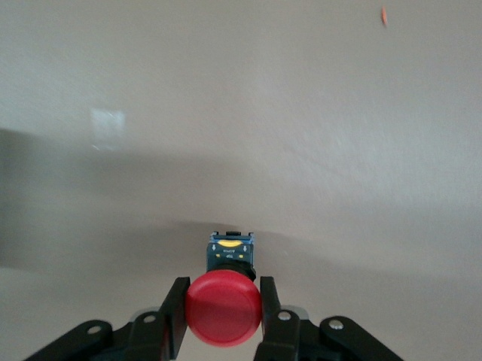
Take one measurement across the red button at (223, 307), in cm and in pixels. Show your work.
Actual span ≈ 3.7 cm
Edges: (223, 270), (223, 346)
Apparent span = 346 - 270 = 76 px
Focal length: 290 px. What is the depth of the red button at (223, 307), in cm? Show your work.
Depth = focal length × actual span / apparent span = 290 × 3.7 / 76 = 14.1 cm
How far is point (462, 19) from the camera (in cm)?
21.9
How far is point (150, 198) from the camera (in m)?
0.231
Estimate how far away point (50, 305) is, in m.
0.239
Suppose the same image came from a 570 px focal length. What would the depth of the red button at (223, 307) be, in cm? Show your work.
Depth = focal length × actual span / apparent span = 570 × 3.7 / 76 = 27.8 cm
